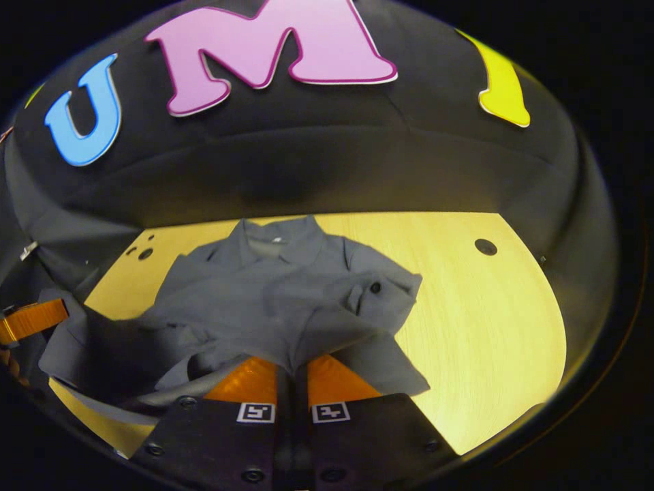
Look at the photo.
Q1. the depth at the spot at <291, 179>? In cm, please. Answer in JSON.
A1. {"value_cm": 41.2}

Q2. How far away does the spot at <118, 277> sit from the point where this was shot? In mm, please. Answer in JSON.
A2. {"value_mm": 399}

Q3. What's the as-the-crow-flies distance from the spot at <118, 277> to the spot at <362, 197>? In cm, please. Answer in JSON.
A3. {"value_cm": 69.3}

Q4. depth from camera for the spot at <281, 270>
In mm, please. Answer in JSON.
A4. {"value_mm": 386}

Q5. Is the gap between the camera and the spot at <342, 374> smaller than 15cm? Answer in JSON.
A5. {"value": true}

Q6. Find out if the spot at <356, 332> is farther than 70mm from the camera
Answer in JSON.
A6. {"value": true}

